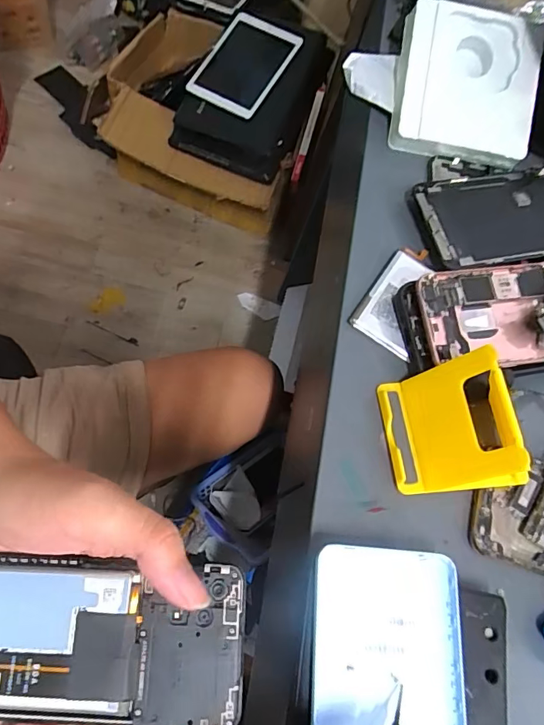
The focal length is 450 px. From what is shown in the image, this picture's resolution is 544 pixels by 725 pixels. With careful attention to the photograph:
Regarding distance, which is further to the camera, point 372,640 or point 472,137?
point 472,137

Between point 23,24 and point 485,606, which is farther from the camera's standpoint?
point 23,24

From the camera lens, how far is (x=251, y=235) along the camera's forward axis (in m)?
1.214

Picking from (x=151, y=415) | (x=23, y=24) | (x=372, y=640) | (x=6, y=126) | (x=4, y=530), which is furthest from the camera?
(x=23, y=24)

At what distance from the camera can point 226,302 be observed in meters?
1.134

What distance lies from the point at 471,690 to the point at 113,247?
1162mm

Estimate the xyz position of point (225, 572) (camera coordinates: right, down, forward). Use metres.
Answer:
(-0.023, 0.104, 0.211)

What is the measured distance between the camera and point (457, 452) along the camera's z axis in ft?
0.843

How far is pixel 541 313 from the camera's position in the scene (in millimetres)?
298

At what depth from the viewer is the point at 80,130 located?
4.019ft

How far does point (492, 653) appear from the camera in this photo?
9.11 inches

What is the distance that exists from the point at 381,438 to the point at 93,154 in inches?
48.75

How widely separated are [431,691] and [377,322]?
213mm

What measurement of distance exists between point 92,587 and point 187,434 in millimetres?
282

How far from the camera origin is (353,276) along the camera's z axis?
320 mm

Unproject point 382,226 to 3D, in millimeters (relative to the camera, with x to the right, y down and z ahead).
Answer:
(78, -95, 347)

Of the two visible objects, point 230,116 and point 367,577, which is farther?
point 230,116

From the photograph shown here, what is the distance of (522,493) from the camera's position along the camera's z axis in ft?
0.922

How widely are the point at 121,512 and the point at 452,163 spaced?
1.146 feet

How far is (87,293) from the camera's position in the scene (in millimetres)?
1074

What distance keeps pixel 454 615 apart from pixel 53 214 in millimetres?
1252

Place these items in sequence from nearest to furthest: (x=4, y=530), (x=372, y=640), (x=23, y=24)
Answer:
(x=4, y=530)
(x=372, y=640)
(x=23, y=24)

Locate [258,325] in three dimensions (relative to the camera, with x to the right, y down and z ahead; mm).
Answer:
(-37, -83, 1124)
